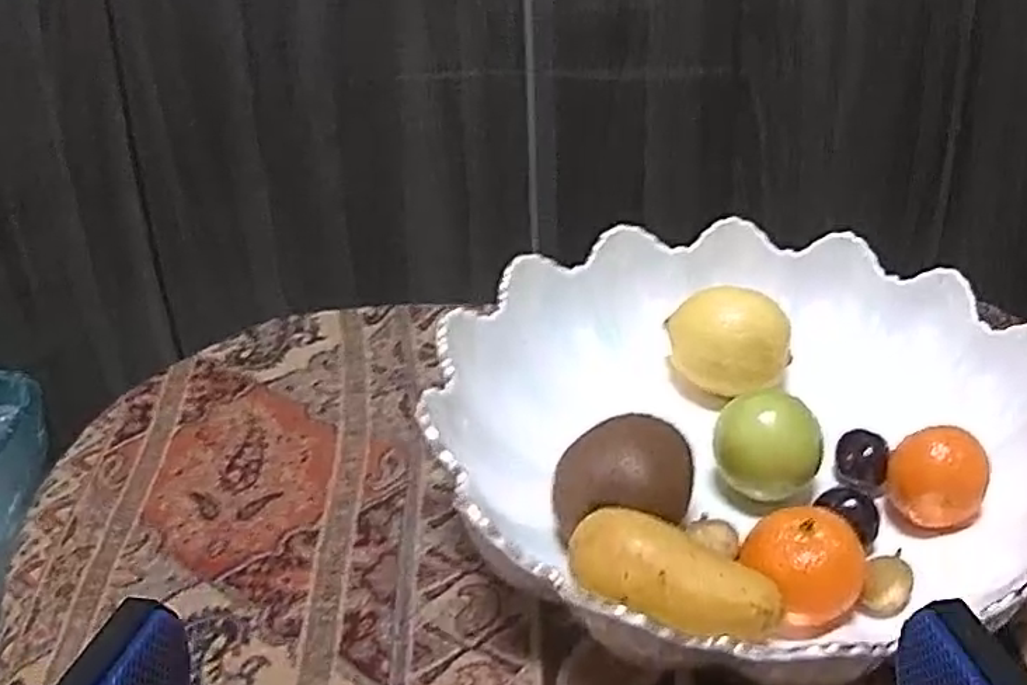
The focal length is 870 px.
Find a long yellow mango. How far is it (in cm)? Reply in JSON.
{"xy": [674, 573], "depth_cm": 26.8}
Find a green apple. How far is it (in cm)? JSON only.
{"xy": [768, 447], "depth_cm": 34.2}
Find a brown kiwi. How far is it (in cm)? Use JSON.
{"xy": [625, 470], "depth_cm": 31.3}
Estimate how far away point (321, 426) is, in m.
0.422
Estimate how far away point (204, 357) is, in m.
0.476
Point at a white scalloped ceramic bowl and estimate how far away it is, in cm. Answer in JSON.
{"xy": [1003, 362], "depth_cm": 36.7}
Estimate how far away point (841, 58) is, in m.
0.765
